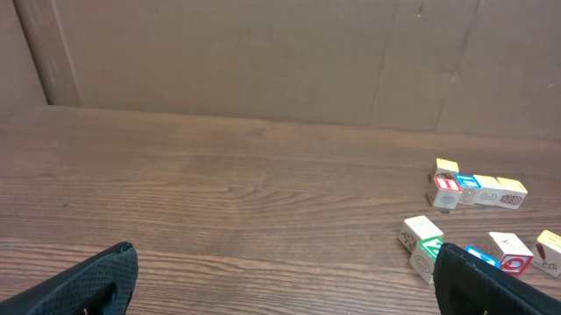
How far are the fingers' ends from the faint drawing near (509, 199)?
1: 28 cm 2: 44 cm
2
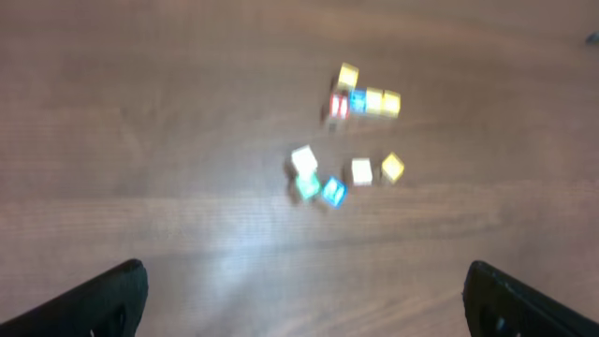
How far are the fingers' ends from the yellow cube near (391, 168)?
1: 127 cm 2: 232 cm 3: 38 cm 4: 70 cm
3
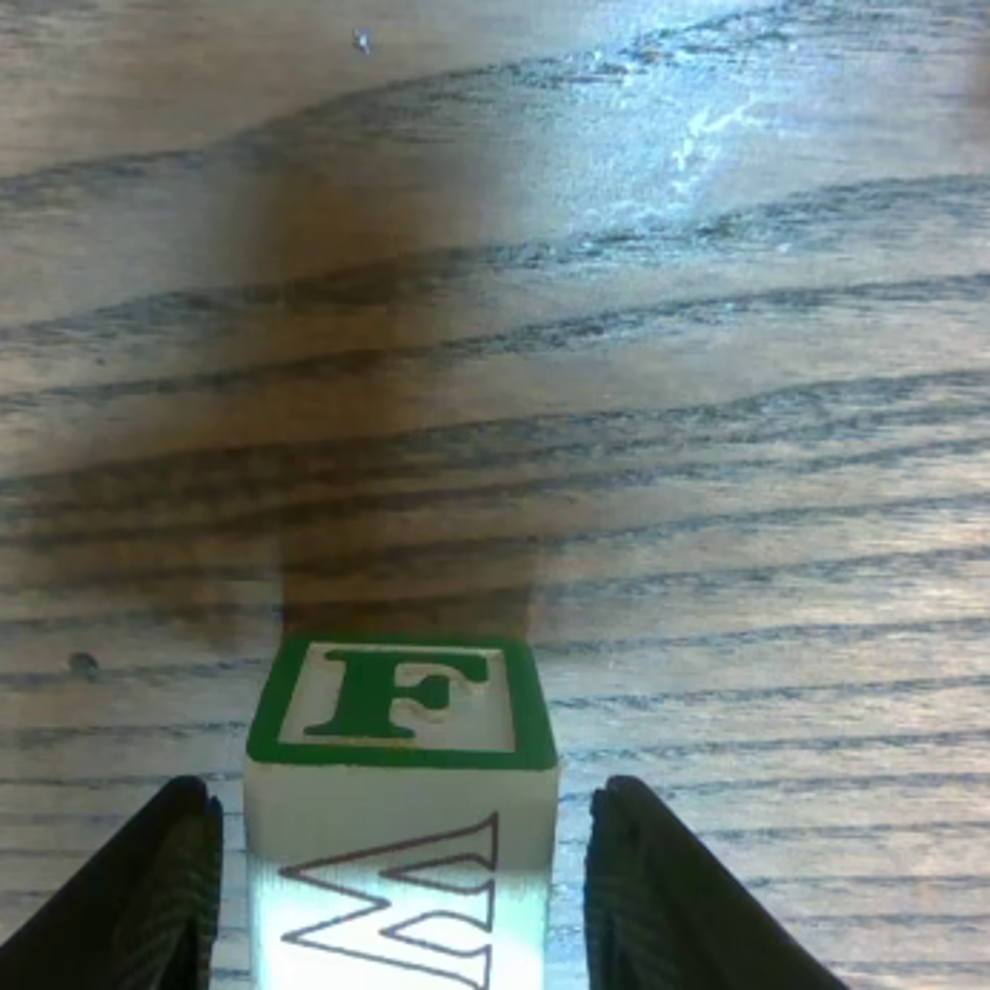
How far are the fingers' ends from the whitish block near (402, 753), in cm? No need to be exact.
2 cm.
